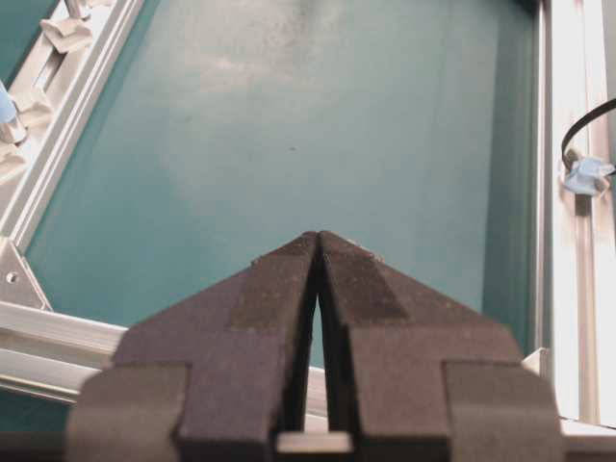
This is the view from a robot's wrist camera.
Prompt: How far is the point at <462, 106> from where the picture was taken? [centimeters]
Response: 35

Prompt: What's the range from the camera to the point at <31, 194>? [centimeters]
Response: 29

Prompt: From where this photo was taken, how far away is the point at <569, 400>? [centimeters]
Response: 24

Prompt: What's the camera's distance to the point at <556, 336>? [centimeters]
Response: 26

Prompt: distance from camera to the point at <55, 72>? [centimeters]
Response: 31

